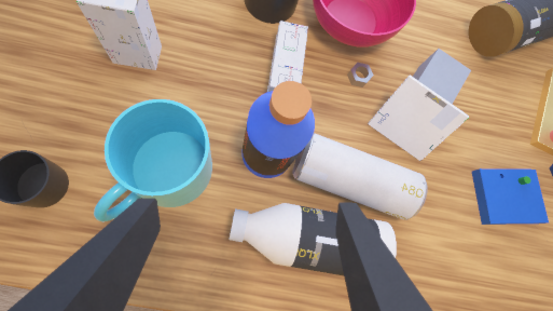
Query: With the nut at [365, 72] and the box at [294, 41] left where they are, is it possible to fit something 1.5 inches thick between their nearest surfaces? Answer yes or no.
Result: Yes
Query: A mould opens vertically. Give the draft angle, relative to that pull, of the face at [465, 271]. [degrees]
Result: 90
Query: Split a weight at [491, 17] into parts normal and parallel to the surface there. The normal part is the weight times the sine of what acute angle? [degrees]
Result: 0
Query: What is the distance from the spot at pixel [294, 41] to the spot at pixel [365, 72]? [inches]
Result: 4.0
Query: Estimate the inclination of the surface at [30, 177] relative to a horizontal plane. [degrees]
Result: 0
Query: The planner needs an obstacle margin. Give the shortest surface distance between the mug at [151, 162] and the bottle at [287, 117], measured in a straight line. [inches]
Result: 1.3
